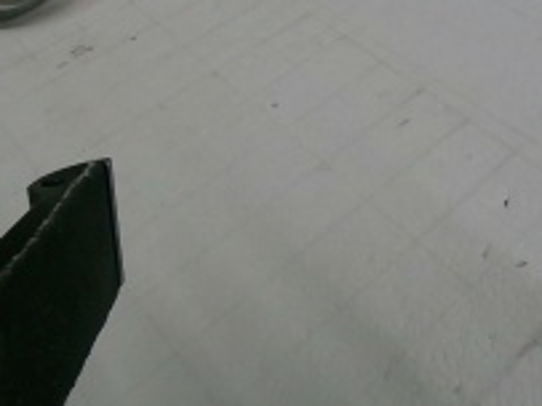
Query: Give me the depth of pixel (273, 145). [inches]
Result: About 7.5 inches.
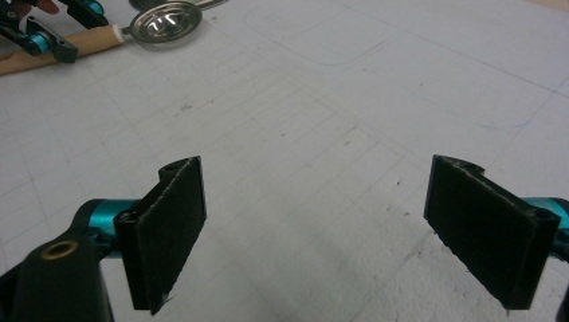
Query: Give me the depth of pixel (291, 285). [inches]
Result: About 5.5 inches.
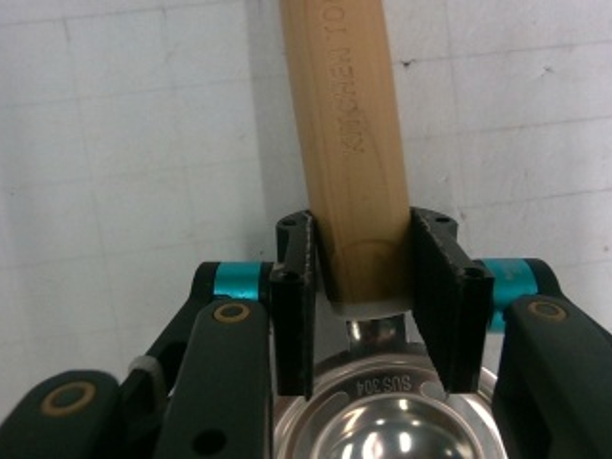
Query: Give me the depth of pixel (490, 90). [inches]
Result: About 4.1 inches.
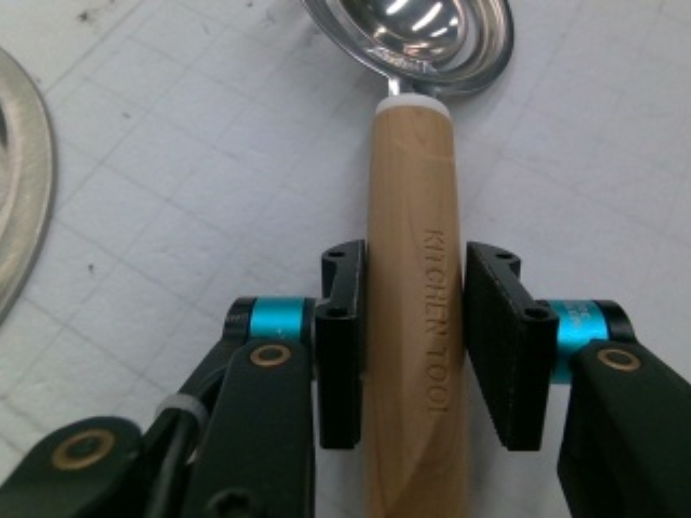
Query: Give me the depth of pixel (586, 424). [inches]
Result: About 2.5 inches.
